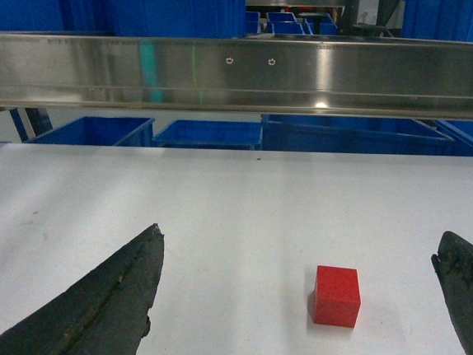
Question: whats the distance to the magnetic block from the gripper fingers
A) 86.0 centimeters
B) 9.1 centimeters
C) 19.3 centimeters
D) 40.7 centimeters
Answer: C) 19.3 centimeters

